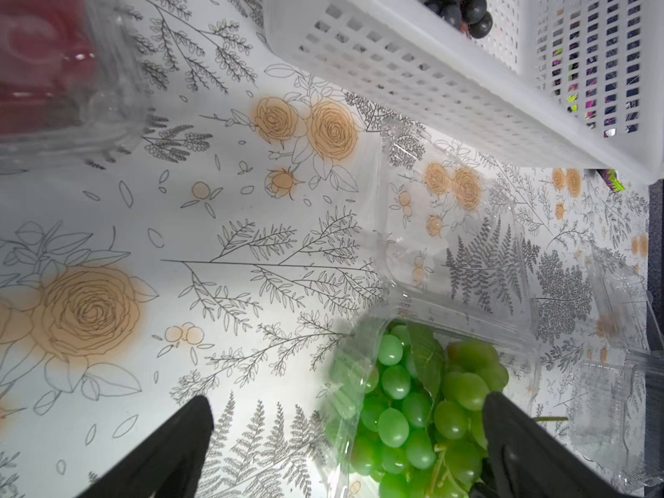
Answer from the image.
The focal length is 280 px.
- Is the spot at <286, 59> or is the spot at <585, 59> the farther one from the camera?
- the spot at <585, 59>
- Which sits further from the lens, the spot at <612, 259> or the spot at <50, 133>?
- the spot at <612, 259>
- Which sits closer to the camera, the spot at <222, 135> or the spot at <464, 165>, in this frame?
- the spot at <222, 135>
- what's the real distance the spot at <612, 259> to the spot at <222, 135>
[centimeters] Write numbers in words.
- fifty-five centimetres
